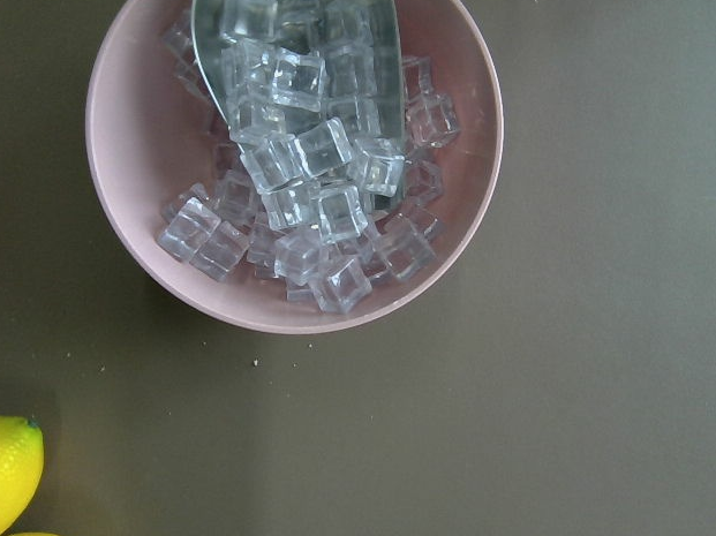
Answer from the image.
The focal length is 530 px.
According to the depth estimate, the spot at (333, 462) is 35 cm from the camera.
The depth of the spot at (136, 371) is 35 cm.
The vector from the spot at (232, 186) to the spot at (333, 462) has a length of 19 cm.
